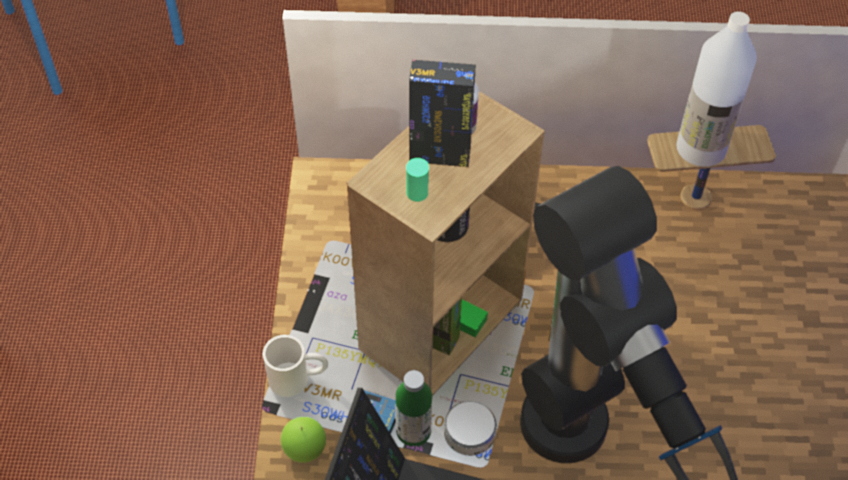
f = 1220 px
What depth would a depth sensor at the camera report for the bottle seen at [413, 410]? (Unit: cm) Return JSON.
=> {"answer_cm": 189}
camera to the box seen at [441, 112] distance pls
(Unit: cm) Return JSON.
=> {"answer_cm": 165}
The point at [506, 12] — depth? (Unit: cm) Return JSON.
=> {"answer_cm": 369}
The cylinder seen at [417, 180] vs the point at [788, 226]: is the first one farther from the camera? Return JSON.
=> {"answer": false}
